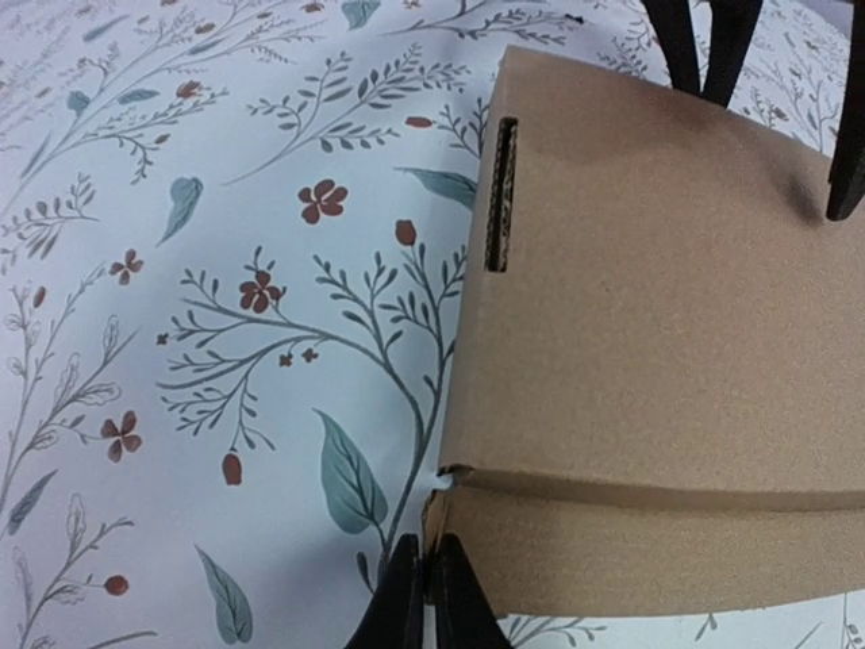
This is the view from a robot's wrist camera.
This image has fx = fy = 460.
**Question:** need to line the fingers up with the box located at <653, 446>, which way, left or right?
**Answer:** right

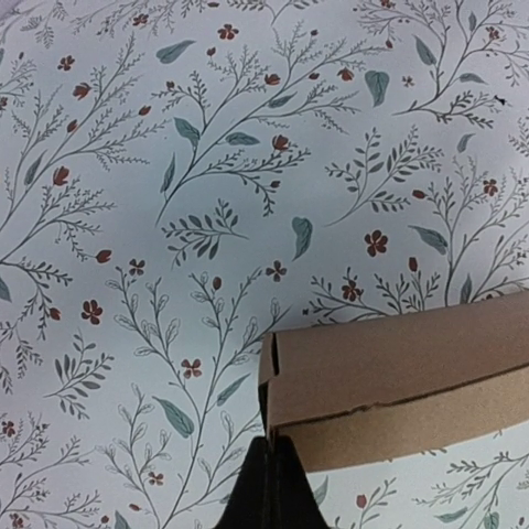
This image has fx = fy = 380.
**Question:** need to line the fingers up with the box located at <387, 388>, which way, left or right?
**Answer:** right

